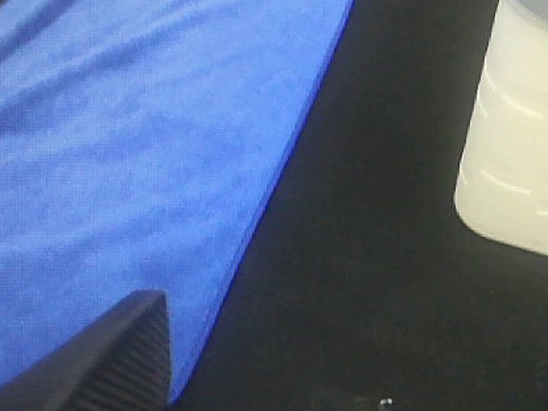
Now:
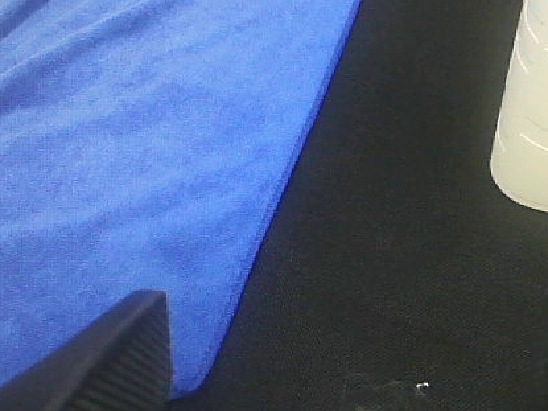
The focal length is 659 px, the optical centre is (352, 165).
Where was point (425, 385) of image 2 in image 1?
[389, 401]
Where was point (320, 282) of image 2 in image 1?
[293, 304]
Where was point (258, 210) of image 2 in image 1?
[236, 236]
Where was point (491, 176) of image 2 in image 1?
[455, 209]
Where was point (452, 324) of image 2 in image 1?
[415, 346]
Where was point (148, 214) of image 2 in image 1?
[131, 238]
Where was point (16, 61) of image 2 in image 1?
[7, 89]
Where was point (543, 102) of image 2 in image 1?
[500, 142]
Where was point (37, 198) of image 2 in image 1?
[25, 220]
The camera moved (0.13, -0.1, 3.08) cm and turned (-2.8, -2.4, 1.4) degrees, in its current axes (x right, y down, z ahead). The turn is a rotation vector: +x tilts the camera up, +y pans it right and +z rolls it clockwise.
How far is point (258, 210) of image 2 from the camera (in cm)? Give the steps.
Match in image 1: (236, 236)
Lens distortion: small
With the camera's turn undone = (236, 236) rotated by (2.8, 2.4, -1.4) degrees = (266, 206)
Disparity in x = 266 - 258 = 8 px, too small to triangulate
Depth by eye ~ 41.9 cm
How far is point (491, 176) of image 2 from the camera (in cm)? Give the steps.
Match in image 1: (455, 209)
Lens distortion: small
With the camera's turn undone = (455, 209) rotated by (2.8, 2.4, -1.4) degrees = (484, 174)
Disparity in x = 484 - 491 = -7 px, too small to triangulate
Depth by eye ~ 44.9 cm
